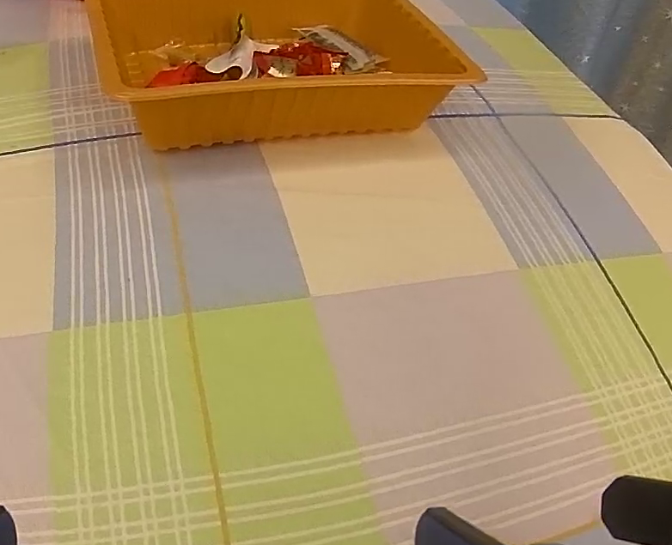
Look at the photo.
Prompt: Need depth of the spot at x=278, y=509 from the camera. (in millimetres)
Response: That's 283 mm.

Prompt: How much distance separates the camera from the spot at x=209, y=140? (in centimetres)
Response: Depth: 44.7 cm.

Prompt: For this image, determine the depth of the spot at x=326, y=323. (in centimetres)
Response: The camera is 36.4 cm from the spot at x=326, y=323.

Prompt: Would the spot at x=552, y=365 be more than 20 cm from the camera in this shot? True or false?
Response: True.

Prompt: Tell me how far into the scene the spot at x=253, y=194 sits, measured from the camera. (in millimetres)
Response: About 431 mm from the camera.

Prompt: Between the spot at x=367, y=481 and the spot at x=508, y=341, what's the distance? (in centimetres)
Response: ~13.3 cm

